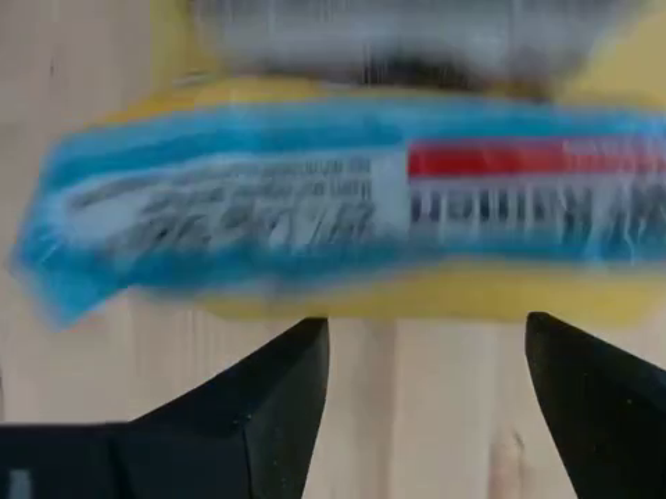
In gripper-forward terms, how far away is the yellow tray at 408,294 from the tips?
6.0 cm.

how much do we shift the wrist sideways to center the fingers on the yellow tray at 408,294
Left 0.4 cm.

